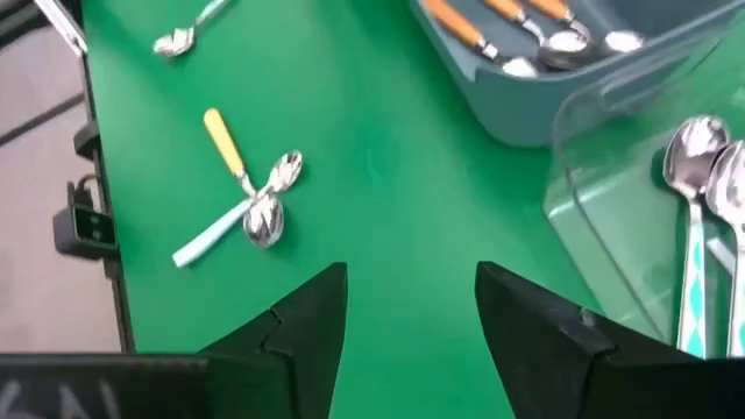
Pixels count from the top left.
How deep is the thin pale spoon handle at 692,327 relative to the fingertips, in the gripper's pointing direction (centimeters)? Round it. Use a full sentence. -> Projected onto the approach axis, the distance from the fingertips to the thin pale spoon handle at 692,327 comes to 11 centimeters.
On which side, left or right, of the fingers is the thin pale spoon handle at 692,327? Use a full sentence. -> In this image, the thin pale spoon handle at 692,327 sits on the gripper's right.
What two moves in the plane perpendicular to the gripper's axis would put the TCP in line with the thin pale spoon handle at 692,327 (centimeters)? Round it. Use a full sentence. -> The alignment correction needed for the thin pale spoon handle at 692,327 in the gripper's own frame is 20 centimeters right and 10 centimeters down.
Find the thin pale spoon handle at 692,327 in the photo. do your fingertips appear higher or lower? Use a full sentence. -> The fingertips are higher in the photo.
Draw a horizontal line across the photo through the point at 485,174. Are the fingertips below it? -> Yes.
